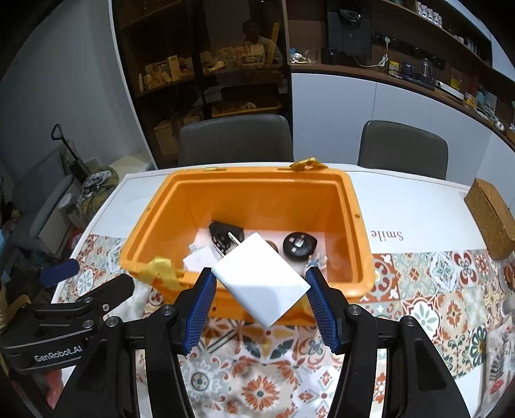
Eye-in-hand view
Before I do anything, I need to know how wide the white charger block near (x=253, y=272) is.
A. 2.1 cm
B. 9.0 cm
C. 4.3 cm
C.
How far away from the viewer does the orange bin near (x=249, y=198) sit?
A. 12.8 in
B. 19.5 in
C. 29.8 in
A.
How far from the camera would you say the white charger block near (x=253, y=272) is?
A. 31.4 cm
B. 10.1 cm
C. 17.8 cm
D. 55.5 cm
B.
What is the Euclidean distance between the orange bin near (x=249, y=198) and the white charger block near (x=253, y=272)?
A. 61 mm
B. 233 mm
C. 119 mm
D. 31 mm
B.
